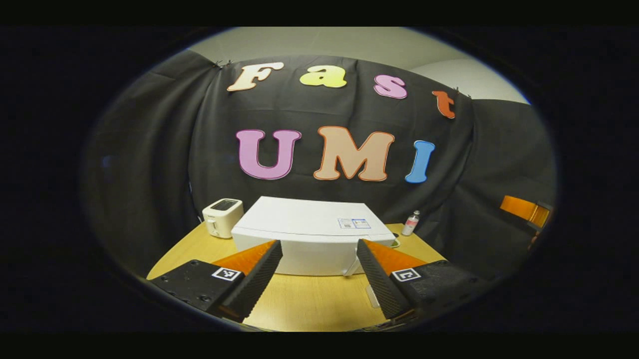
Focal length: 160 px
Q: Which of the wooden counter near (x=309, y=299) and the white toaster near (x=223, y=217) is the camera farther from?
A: the white toaster
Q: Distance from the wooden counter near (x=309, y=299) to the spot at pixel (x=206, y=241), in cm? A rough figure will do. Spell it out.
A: fifty-one centimetres
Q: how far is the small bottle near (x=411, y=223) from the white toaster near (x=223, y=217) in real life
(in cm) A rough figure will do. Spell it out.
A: seventy-nine centimetres
